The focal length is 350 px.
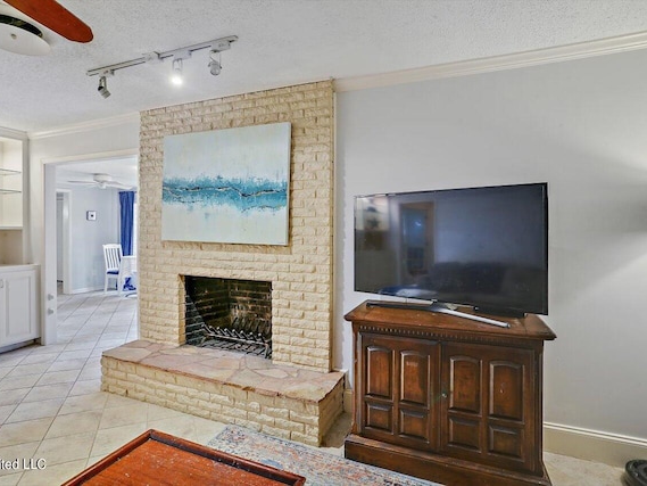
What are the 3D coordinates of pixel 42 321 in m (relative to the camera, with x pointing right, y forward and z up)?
(-3.25, 3.91, -0.91)

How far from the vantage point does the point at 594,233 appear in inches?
83.1

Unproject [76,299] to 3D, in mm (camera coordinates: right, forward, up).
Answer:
(-4614, 6332, -1062)

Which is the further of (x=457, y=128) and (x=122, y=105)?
(x=122, y=105)

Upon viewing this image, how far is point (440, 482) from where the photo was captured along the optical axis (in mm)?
1872

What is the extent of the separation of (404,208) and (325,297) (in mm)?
887

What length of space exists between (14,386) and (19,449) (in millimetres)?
1146

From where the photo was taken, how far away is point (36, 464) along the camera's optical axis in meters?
1.93

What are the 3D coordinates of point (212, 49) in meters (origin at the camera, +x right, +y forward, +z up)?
(-0.66, 2.04, 1.15)

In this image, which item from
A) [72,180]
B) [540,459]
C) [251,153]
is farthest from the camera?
[72,180]

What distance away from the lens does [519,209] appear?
188 cm

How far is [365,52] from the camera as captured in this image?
219 cm

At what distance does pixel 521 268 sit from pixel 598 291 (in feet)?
2.08

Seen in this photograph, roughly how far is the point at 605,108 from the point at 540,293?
3.92ft

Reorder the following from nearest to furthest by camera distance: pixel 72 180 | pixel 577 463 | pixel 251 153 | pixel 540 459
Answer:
pixel 540 459, pixel 577 463, pixel 251 153, pixel 72 180

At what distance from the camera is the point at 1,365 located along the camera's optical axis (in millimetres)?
3315

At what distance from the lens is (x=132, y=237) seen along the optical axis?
7660 millimetres

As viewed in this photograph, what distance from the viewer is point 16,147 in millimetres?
3926

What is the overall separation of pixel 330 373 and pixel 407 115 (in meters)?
1.95

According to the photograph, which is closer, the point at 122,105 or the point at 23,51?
the point at 23,51

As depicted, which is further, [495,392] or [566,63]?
[566,63]

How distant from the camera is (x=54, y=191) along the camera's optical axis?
3.97 meters

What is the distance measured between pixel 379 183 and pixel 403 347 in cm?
118
